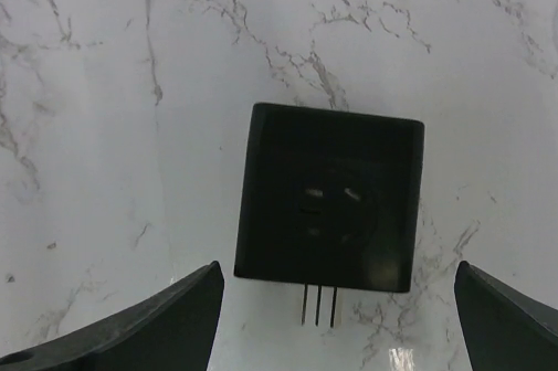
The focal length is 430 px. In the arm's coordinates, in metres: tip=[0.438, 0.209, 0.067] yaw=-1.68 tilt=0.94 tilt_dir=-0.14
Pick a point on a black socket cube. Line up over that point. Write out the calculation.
Black socket cube: at (327, 198)
Going straight down, the gripper lands at: (337, 277)
Offset right in the picture ≈ -0.003 m
Offset up in the picture ≈ 0.027 m
Picture right, in the arm's axes = (cos(yaw), sin(yaw)) = (cos(-1.68), sin(-1.68)) = (-0.109, -0.994)
Picture up, in the arm's axes = (-sin(yaw), cos(yaw)) = (0.994, -0.109)
Move = offset right · picture right + offset up · picture up = -0.003 · (-0.109, -0.994) + 0.027 · (0.994, -0.109) = (0.027, 0.000) m
Goal = tip + move = (0.438, 0.209) + (0.027, 0.000) = (0.465, 0.209) m
Distance to move = √(0.027² + 0.000²) = 0.027 m
Already lined up (within 0.02 m)? 0.027 ≥ 0.02, so no
